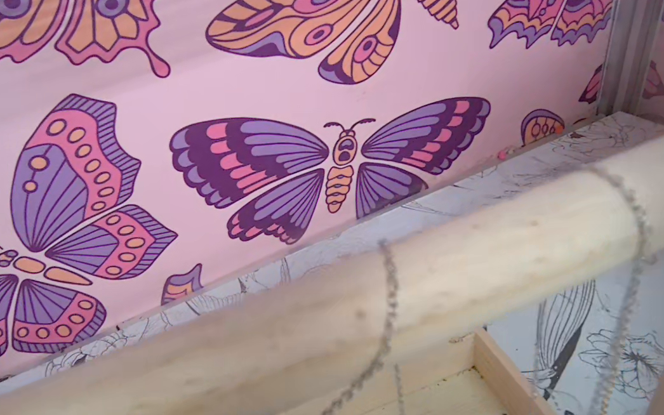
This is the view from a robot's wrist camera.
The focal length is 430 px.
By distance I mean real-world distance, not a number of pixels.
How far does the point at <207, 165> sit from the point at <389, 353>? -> 37.6 cm
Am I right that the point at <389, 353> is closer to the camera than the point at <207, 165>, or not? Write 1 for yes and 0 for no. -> 1
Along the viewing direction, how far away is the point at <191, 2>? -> 34.8 cm
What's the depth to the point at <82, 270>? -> 39.9 cm
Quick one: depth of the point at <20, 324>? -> 39.2 cm
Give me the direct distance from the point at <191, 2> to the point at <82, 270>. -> 25.9 cm
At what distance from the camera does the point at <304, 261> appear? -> 44.8 cm
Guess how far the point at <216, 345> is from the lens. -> 6.3 cm
